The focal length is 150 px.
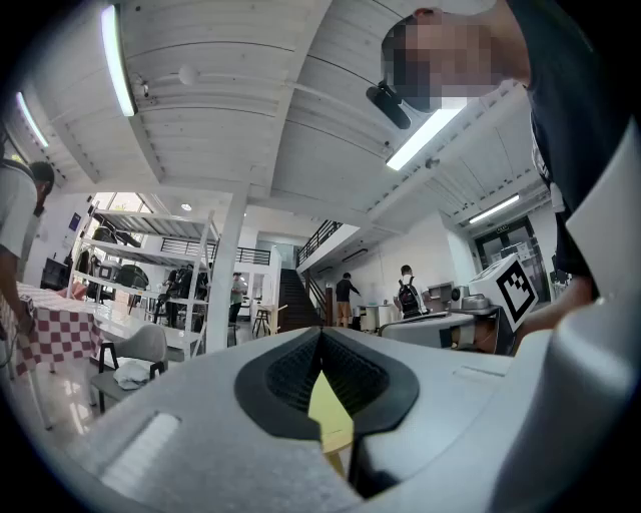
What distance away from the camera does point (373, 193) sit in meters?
2.725

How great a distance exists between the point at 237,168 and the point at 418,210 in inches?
149.99

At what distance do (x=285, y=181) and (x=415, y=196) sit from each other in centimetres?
257.2

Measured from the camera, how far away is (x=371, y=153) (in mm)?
1891

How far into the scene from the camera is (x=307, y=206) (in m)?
2.773

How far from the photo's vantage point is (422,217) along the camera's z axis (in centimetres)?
338.5

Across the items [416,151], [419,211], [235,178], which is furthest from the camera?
[419,211]

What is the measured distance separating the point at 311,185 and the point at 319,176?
0.255 meters

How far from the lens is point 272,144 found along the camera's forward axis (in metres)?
1.559

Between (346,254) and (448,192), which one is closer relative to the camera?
(448,192)

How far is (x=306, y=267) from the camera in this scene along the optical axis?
620.9 centimetres

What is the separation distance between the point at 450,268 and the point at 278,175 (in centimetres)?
383.3

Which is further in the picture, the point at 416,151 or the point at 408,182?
the point at 408,182

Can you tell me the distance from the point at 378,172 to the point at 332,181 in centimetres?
78.8

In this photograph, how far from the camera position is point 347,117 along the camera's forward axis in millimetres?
1416

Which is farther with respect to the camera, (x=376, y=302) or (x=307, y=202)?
(x=376, y=302)

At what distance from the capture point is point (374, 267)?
4768 mm

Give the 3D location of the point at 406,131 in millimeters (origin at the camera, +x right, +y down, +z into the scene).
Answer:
(1109, -1603, 1492)

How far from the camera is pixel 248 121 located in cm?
138.1

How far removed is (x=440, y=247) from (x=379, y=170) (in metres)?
2.260

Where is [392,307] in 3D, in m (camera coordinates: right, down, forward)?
(1.962, 1.455, 3.824)

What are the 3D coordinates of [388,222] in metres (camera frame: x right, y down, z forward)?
(1.701, -0.802, 3.605)

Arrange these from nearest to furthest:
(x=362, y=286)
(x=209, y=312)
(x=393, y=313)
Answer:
(x=209, y=312), (x=393, y=313), (x=362, y=286)
